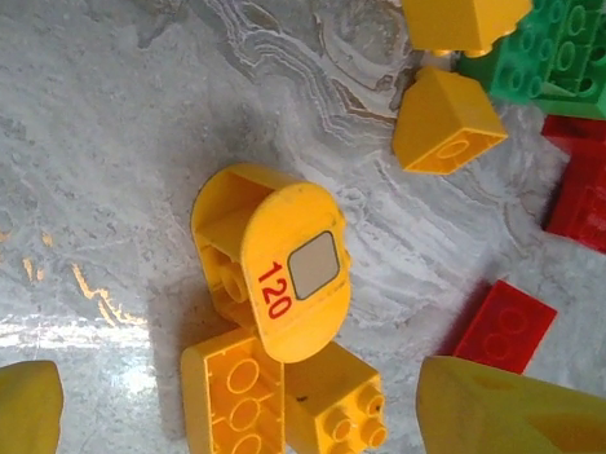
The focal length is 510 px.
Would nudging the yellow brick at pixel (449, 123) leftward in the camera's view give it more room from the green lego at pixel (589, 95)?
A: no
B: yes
B
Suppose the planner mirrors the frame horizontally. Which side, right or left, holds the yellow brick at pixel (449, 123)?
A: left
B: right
A
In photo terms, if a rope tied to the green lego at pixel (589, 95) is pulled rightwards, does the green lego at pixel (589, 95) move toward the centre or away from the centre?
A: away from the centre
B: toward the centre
A
